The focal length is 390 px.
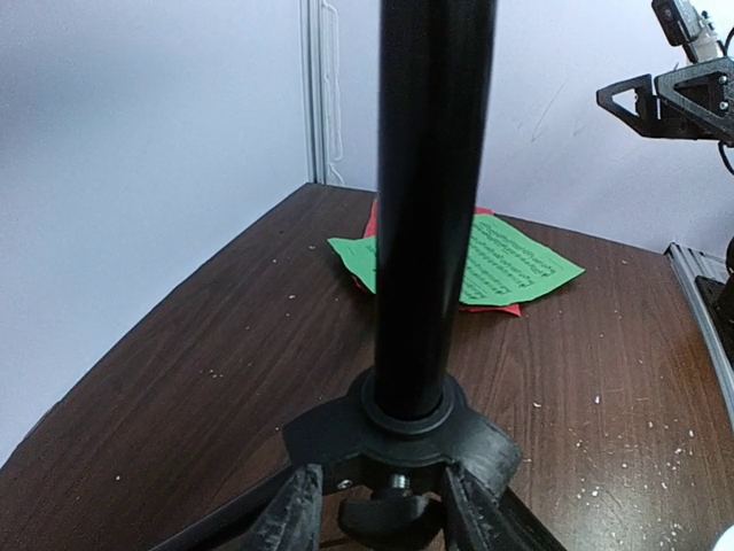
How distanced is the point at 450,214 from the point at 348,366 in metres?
0.322

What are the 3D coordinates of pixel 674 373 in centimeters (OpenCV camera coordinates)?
(34.3, 10.0, 34.7)

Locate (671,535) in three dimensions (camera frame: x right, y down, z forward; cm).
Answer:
(24.2, 20.5, 20.8)

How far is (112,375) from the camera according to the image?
343 millimetres

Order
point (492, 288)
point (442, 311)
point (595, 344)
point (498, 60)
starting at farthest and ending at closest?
point (498, 60) > point (492, 288) > point (595, 344) > point (442, 311)

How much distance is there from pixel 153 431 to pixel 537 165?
0.682 metres

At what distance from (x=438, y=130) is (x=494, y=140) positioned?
648mm

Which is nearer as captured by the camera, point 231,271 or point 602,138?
point 231,271

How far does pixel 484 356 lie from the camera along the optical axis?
38.1cm

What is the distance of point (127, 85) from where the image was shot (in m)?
0.326

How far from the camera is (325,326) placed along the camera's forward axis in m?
0.415

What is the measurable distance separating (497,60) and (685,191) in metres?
0.409

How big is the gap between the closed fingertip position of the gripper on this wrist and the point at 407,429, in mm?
17

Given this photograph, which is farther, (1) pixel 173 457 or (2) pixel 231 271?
(2) pixel 231 271

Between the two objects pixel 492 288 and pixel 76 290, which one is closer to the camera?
pixel 76 290

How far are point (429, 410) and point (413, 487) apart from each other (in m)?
0.023

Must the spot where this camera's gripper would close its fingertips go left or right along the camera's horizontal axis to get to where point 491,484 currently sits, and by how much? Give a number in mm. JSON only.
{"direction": "right", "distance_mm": 30}

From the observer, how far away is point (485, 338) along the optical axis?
40.1 cm

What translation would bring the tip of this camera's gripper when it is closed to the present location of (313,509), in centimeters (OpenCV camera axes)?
(-1.7, 0.2, -1.1)

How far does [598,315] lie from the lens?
42.9 centimetres

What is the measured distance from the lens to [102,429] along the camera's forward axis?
0.947ft

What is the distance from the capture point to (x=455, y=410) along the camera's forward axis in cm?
10.4

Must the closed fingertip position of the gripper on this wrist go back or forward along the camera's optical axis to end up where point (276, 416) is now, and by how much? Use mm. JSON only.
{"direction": "forward", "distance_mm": 228}

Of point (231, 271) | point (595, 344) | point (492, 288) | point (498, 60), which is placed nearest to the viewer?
point (595, 344)

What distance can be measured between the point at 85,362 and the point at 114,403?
2.95 inches

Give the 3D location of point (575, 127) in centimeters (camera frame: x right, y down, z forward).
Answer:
(33.3, -26.8, 55.7)

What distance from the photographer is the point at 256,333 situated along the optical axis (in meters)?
0.404
